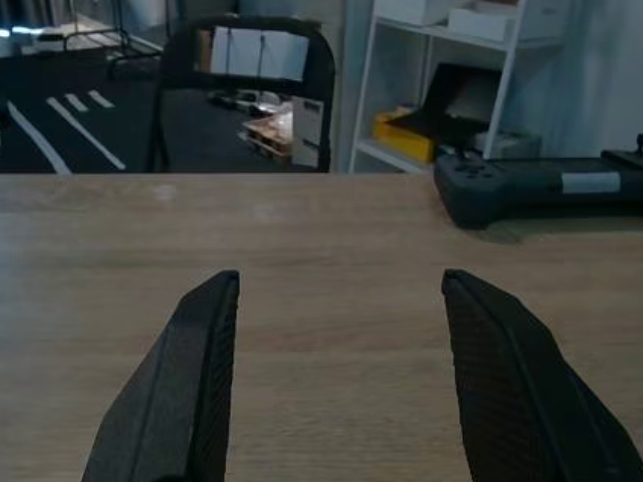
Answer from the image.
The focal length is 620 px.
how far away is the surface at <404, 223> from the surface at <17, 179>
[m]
approximately 0.327 m
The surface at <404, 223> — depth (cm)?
approximately 47.7 cm
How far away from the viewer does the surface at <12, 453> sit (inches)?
approximately 10.2 in
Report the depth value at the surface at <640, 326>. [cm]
approximately 37.1 cm
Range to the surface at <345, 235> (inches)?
approximately 17.8 in
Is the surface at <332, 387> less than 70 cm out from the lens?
yes
